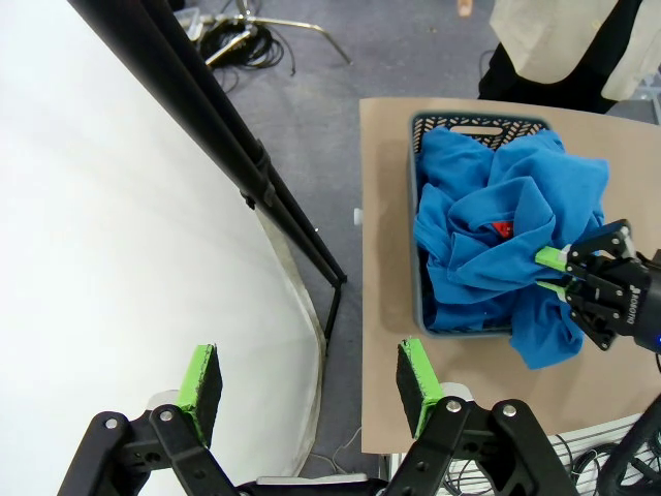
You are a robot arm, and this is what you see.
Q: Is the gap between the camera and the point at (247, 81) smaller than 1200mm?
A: no
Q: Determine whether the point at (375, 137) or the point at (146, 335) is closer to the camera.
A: point at (146, 335)
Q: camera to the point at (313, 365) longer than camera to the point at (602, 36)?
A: yes
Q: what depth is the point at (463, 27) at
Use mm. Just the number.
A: 1607
